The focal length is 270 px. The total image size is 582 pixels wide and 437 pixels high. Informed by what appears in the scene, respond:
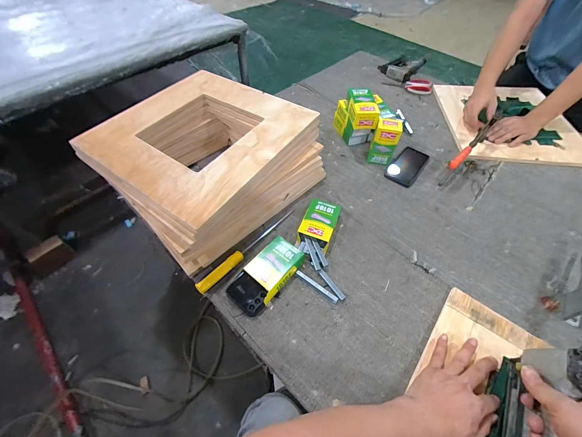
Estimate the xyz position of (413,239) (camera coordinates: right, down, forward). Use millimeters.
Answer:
(288, 48, 642)

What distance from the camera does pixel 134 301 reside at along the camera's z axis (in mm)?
1122

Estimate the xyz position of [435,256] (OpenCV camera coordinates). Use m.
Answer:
(0.326, 0.086, 0.614)

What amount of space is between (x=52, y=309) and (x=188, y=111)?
0.91m

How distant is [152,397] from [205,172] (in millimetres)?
813

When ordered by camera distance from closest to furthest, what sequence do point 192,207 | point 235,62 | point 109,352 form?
point 192,207, point 109,352, point 235,62

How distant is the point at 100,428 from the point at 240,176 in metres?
0.93

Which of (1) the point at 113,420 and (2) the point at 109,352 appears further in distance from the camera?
(2) the point at 109,352

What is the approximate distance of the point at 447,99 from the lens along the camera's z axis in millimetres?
992

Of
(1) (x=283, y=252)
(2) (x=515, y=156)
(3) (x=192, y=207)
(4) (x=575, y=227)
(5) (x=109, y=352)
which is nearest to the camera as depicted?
(3) (x=192, y=207)

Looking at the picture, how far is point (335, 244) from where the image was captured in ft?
2.09

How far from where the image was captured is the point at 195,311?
3.427 ft

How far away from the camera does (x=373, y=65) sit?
1.17m

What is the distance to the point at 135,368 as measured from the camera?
3.034 feet

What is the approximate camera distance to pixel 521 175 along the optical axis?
779 mm

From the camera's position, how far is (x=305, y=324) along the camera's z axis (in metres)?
0.52

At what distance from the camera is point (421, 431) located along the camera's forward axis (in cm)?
36.5

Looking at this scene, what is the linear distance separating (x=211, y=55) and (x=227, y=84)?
682mm

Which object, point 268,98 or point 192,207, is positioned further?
point 268,98

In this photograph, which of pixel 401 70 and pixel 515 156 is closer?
pixel 515 156

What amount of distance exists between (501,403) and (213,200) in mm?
592

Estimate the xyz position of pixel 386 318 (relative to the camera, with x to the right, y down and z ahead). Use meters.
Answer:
(0.186, 0.194, 0.531)

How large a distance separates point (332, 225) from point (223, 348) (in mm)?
653
